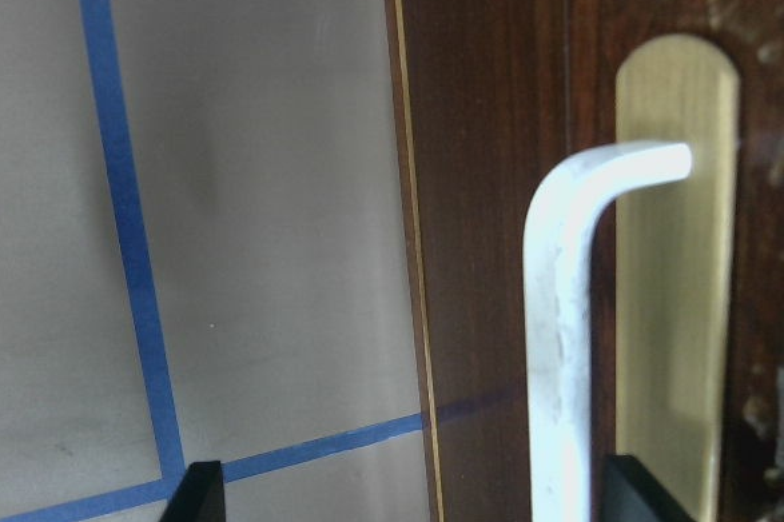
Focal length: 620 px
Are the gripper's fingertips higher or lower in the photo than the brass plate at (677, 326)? Lower
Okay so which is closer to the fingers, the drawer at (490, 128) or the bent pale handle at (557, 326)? The bent pale handle
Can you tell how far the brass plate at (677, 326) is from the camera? 132 millimeters
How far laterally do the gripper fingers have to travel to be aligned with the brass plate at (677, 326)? Right 56 millimeters
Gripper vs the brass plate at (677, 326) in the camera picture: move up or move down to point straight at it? Up
